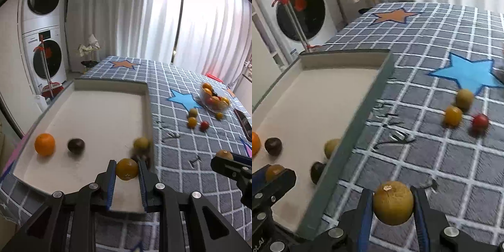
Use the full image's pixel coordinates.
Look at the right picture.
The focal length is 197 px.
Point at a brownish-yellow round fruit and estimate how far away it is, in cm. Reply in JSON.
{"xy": [393, 207], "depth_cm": 10.5}
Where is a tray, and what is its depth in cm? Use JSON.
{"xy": [321, 107], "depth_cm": 28.4}
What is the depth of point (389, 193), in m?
0.109
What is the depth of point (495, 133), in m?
0.211
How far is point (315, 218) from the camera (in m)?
0.177
